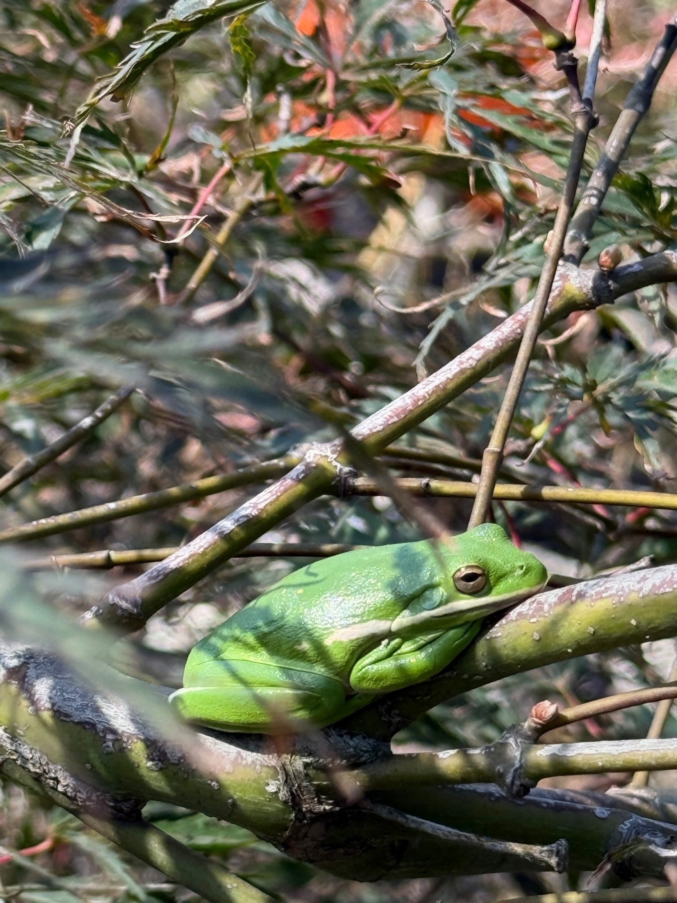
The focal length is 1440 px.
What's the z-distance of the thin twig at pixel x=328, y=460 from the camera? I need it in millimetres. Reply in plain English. The thin twig at pixel x=328, y=460 is at a depth of 196 mm.
